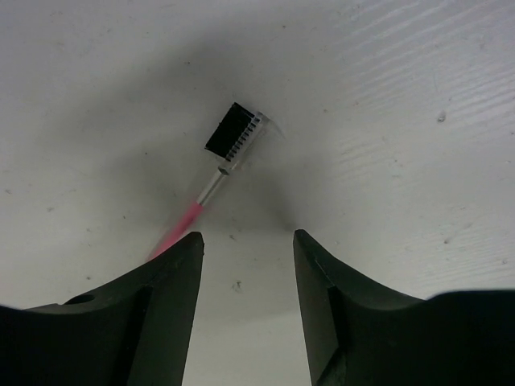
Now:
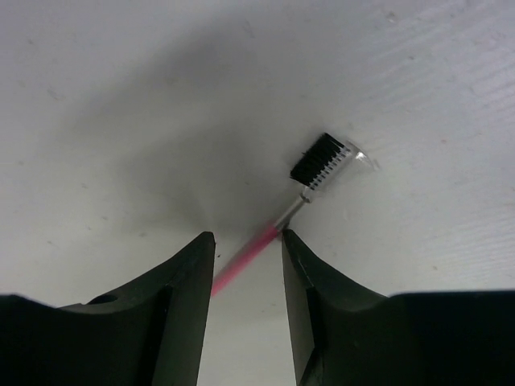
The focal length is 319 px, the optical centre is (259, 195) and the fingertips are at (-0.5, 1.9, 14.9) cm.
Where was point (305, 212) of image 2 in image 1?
[226, 185]
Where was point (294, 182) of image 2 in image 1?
[212, 154]
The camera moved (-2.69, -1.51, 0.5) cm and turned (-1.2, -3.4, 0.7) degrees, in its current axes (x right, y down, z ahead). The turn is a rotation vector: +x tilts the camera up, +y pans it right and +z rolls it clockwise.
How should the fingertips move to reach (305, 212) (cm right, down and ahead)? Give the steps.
In image 1: (226, 185)
Lens distortion: small
With the camera's turn undone = (226, 185) rotated by (1.2, 3.4, -0.7) degrees = (245, 179)
Shift in x = 245 - 305 = -60 px
Pixels from centre = 245 - 259 = -14 px
Depth = (focal length * move right - pixels from centre * move ahead) / shift = (319 * (-2.69) - (-14) * 0.5) / (-60) = (-858.11 - (-7)) / (-60) = -851.11 / (-60) = 14.2 cm
Right of the camera = (x - centre x) * depth / focal length = (305 - 259) * 14.2 / 319 = 2.0 cm
Down from the camera = (y - centre y) * depth / focal length = (212 - 195) * 14.2 / 319 = 0.8 cm
Offset = (right, down, depth) - fingertips = (2.0, 0.8, 14.2) - (-0.5, 1.9, 14.9) = (2.5, -1.1, -0.7) cm
Would closing now pinch that exact spot? maybe
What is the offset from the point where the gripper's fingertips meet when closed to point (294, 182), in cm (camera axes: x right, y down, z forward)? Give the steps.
In image 1: (212, 154)
Lens distortion: small
With the camera's turn undone = (212, 154) rotated by (1.2, 3.4, -0.7) degrees = (231, 148)
Shift in x = 231 - 294 = -63 px
Pixels from centre = 231 - 259 = -28 px
Depth = (focal length * move right - pixels from centre * move ahead) / shift = (319 * (-2.69) - (-28) * 0.5) / (-63) = (-858.11 - (-14)) / (-63) = -844.11 / (-63) = 13.4 cm
Right of the camera = (x - centre x) * depth / focal length = (294 - 259) * 13.4 / 319 = 1.5 cm
Down from the camera = (y - centre y) * depth / focal length = (182 - 195) * 13.4 / 319 = -0.5 cm
Offset = (right, down, depth) - fingertips = (1.5, -0.5, 13.4) - (-0.5, 1.9, 14.9) = (2.0, -2.4, -1.5) cm
Would closing now pinch that exact spot? no
